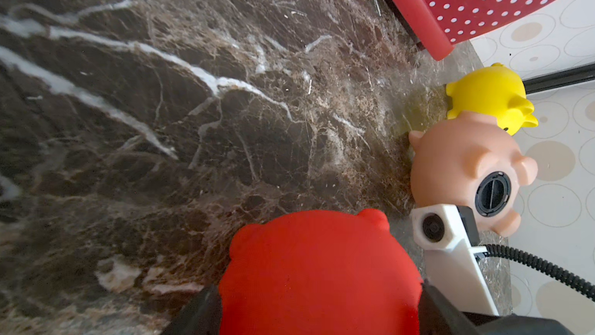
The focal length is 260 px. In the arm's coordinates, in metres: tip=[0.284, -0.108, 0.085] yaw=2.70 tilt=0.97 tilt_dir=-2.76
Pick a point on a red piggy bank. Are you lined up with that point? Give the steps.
Red piggy bank: at (320, 287)
Going straight down, the gripper lands at: (309, 297)
Offset right in the picture ~ 0.005 m
Offset up in the picture ~ 0.003 m
Picture right, in the arm's axes = (cos(yaw), sin(yaw)) = (cos(2.70), sin(2.70)) = (-0.904, 0.427)
Picture up, in the arm's axes = (-sin(yaw), cos(yaw)) = (-0.427, -0.904)
Move = offset right * picture right + offset up * picture up = 0.005 * (-0.904, 0.427) + 0.003 * (-0.427, -0.904) = (-0.006, -0.001) m
Goal = tip + move = (0.284, -0.108) + (-0.006, -0.001) = (0.278, -0.109) m
Length of the move = sqrt((-0.006)**2 + (-0.001)**2) = 0.006 m
Lined up (within 0.02 m)? 0.006 < 0.02, so yes
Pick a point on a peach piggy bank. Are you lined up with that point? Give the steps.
Peach piggy bank: at (472, 168)
Going straight down, the gripper lands at: (309, 297)
Offset right in the picture ~ 0.198 m
Offset up in the picture ~ 0.063 m
Picture right, in the arm's axes = (cos(yaw), sin(yaw)) = (cos(2.70), sin(2.70)) = (-0.904, 0.427)
Picture up, in the arm's axes = (-sin(yaw), cos(yaw)) = (-0.427, -0.904)
Move = offset right * picture right + offset up * picture up = 0.198 * (-0.904, 0.427) + 0.063 * (-0.427, -0.904) = (-0.206, 0.028) m
Goal = tip + move = (0.284, -0.108) + (-0.206, 0.028) = (0.078, -0.080) m
Length of the move = sqrt((-0.206)**2 + 0.028**2) = 0.208 m
Lined up (within 0.02 m)? 0.208 >= 0.02, so no
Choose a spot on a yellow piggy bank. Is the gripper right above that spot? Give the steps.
Yellow piggy bank: at (490, 91)
Going straight down, the gripper lands at: (309, 297)
Offset right in the picture ~ 0.374 m
Offset up in the picture ~ 0.188 m
Picture right, in the arm's axes = (cos(yaw), sin(yaw)) = (cos(2.70), sin(2.70)) = (-0.904, 0.427)
Picture up, in the arm's axes = (-sin(yaw), cos(yaw)) = (-0.427, -0.904)
Move = offset right * picture right + offset up * picture up = 0.374 * (-0.904, 0.427) + 0.188 * (-0.427, -0.904) = (-0.418, -0.010) m
Goal = tip + move = (0.284, -0.108) + (-0.418, -0.010) = (-0.134, -0.118) m
Length of the move = sqrt((-0.418)**2 + (-0.010)**2) = 0.418 m
Lined up (within 0.02 m)? 0.418 >= 0.02, so no
